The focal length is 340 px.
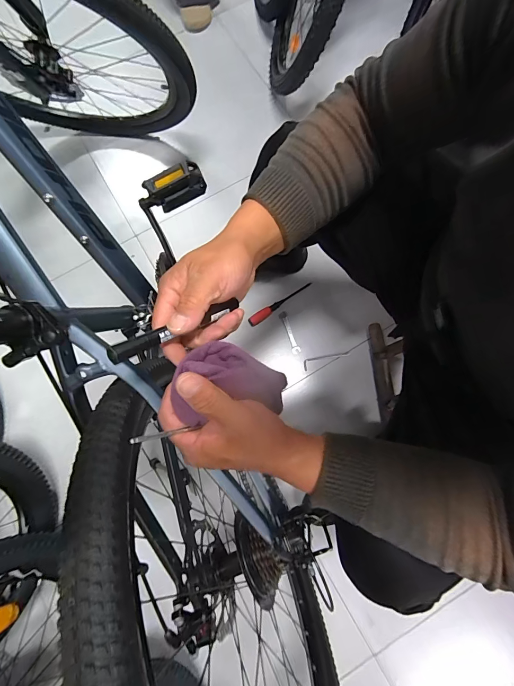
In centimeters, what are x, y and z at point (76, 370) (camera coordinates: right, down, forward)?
(-18.4, 2.8, 34.2)

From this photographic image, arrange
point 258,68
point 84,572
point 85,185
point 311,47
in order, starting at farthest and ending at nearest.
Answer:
point 258,68 → point 85,185 → point 311,47 → point 84,572

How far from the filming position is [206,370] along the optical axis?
0.29m

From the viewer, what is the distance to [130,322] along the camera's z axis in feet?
1.56

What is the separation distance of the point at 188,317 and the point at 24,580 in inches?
25.35

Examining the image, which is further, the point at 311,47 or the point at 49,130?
the point at 49,130

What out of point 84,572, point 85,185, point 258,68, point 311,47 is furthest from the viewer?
point 258,68

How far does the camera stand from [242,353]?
0.32 metres

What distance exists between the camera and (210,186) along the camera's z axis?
1.01 meters

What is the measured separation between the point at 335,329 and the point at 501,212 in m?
0.64

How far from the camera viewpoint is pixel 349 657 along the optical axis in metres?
0.70

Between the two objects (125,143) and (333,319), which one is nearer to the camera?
(333,319)

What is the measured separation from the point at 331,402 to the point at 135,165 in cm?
94.9

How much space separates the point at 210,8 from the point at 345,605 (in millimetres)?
1827

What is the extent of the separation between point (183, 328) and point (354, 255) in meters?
0.32

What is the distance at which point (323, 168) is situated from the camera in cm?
36.1

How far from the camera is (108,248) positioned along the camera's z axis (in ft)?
1.72

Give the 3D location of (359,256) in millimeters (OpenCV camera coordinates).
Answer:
(154, -129, 505)

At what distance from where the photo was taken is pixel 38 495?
75.1 centimetres

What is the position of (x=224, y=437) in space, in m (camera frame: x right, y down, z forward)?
(-0.026, 0.077, 0.276)

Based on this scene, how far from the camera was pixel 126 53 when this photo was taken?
69.5 centimetres

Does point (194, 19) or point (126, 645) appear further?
point (194, 19)

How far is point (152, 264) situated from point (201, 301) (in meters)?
0.78
